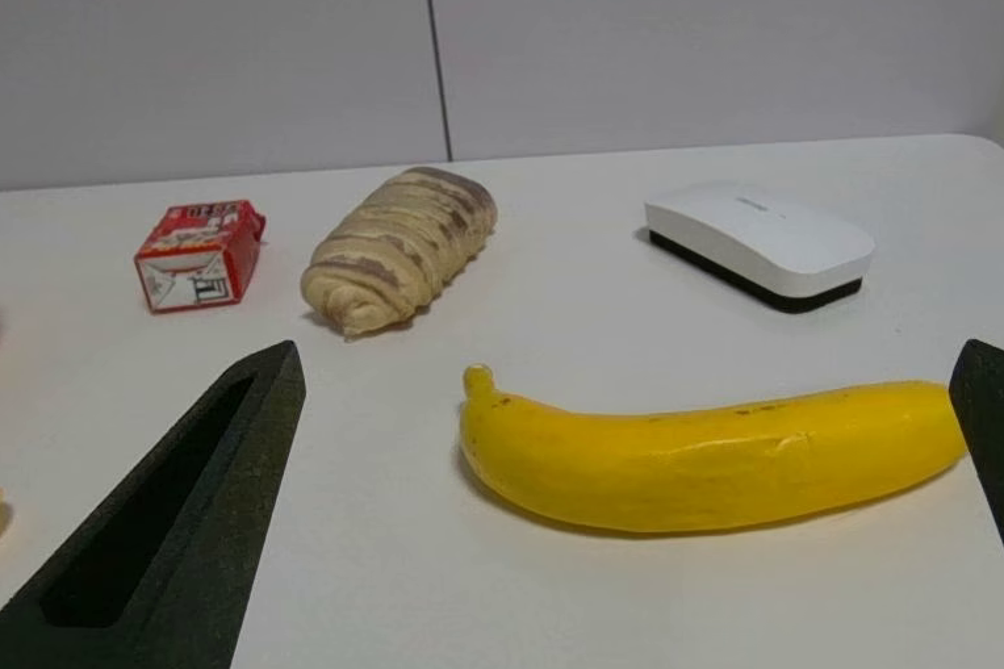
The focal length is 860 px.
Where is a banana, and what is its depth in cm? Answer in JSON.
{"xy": [705, 469], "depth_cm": 27.9}
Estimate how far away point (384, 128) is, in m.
0.647
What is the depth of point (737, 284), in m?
0.451
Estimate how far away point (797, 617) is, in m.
0.262
